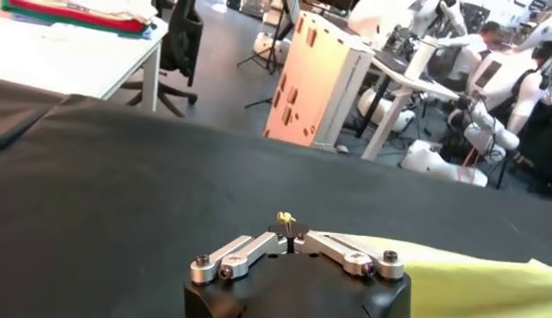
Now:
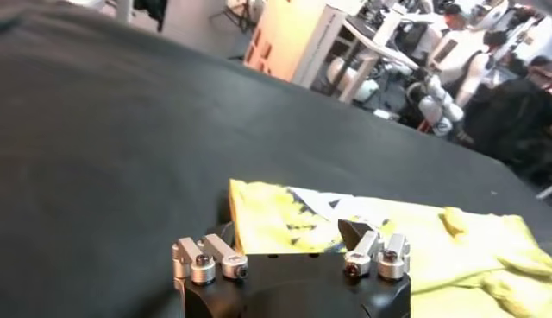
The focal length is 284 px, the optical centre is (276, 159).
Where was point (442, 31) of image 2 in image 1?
[481, 53]
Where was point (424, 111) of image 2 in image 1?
[471, 140]
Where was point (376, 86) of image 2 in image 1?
[412, 114]
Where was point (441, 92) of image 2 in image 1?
[489, 119]
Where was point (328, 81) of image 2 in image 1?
[360, 114]
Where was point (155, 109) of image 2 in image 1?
[153, 218]
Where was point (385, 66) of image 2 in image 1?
[421, 95]
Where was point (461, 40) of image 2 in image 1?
[506, 61]
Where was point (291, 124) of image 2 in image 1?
[316, 209]
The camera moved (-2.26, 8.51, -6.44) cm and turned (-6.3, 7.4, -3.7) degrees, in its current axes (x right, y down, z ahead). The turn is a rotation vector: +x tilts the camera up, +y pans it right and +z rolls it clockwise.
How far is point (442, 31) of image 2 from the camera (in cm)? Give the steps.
In image 1: (481, 53)
Lens distortion: small
Corrected for the turn = (481, 53) rotated by (6.3, -7.4, 3.7) degrees = (444, 38)
Parallax in y = 38 - 31 = 7 px, too small to triangulate
Depth by eye ≈ 208.6 cm
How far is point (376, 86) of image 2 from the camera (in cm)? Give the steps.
In image 1: (412, 114)
Lens distortion: small
Corrected for the turn = (412, 114) rotated by (6.3, -7.4, 3.7) degrees = (375, 92)
Parallax in y = 92 - 86 = 6 px, too small to triangulate
Depth by eye ≈ 304.2 cm
